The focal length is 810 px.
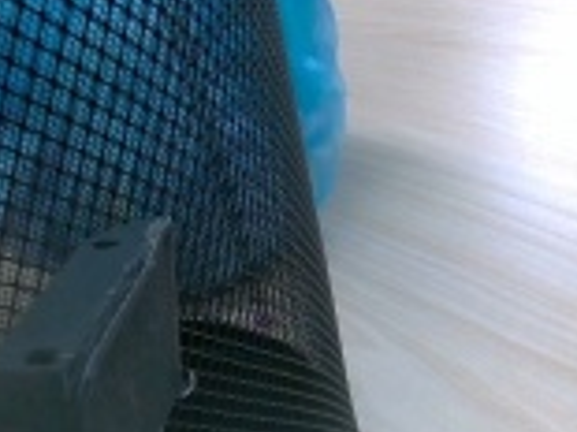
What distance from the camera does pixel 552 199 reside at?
38.2cm

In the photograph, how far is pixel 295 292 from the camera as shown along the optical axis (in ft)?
0.64

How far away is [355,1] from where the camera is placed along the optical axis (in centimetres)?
61.2

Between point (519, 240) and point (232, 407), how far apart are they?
0.719 ft

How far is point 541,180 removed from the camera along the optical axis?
394mm

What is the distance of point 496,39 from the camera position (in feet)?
1.69

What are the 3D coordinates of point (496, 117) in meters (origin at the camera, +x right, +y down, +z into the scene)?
(0.117, -0.055, 0.448)

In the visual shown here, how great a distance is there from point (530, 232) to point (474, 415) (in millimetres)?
105

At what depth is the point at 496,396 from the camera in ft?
0.99

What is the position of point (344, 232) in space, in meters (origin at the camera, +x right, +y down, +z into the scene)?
(0.028, 0.008, 0.401)

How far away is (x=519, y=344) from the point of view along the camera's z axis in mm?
318

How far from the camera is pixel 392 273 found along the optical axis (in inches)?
14.49

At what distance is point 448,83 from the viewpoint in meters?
0.49

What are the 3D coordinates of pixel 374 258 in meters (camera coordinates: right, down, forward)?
(0.041, 0.020, 0.381)
